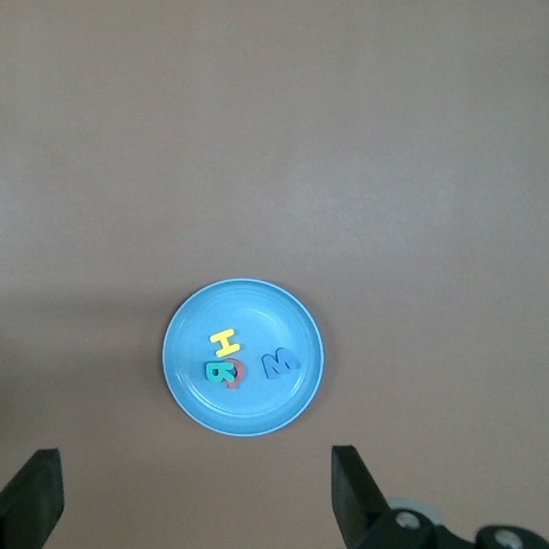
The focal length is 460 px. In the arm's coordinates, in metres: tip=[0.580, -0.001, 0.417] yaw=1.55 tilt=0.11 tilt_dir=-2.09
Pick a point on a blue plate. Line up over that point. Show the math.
Blue plate: pixel (242, 350)
Where the gripper would land: (249, 313)
Offset right in the picture ≈ -0.009 m
Offset up in the picture ≈ -0.047 m
Picture right, in the arm's axes = (cos(yaw), sin(yaw)) = (cos(1.55), sin(1.55)) = (0.021, 1.000)
Picture up, in the arm's axes = (-sin(yaw), cos(yaw)) = (-1.000, 0.021)
Move = offset right · picture right + offset up · picture up = -0.009 · (0.021, 1.000) + (-0.047) · (-1.000, 0.021) = (0.047, -0.010) m
Target = tip + move = (0.580, -0.001) + (0.047, -0.010) = (0.627, -0.011) m
Distance to move = √(0.047² + (-0.010)²) = 0.048 m
Lined up before the move (within 0.02 m)? 0.048 ≥ 0.02, so no
